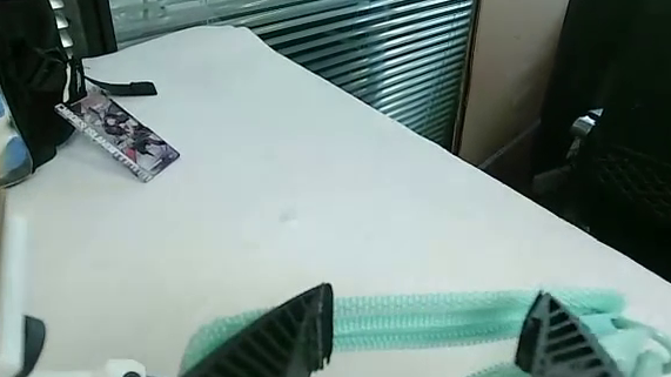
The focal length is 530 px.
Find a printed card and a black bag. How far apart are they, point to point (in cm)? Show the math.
Printed card: pixel (119, 137), depth ≈ 46.8 cm
Black bag: pixel (24, 45), depth ≈ 42.6 cm
Offset across the image ≈ 8.9 cm
Depth offset = 46.8 - 42.6 = 4.2 cm
Total distance = √(offset across the image² + depth offset²) = √(8.9² + 4.2²) = 9.8 cm
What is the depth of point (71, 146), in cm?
48.1
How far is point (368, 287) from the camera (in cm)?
40.6
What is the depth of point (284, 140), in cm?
53.3
